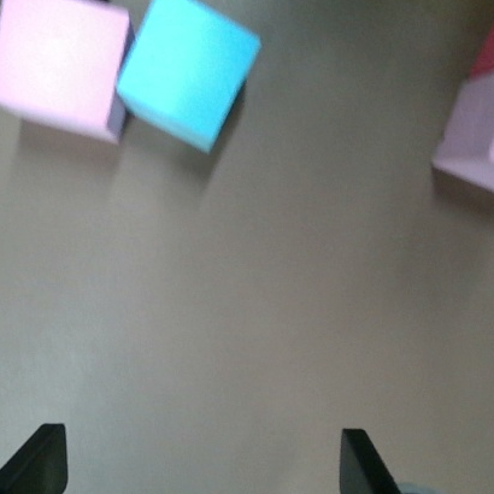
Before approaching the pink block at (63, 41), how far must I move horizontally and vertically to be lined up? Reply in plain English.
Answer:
I'd say 0.078 metres to the left and 0.177 metres up.
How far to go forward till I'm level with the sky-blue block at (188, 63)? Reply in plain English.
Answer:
Looks like 0.098 metres.
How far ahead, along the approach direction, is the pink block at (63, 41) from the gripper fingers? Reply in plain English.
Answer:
0.092 metres forward.
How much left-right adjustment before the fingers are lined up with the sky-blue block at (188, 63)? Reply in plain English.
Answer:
Should be 0.014 metres to the left.
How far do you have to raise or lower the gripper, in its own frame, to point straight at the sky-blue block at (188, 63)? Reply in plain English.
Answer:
The TCP, moving up or down in the gripper frame to center on the sky-blue block at (188, 63), needs to go 0.167 metres up.
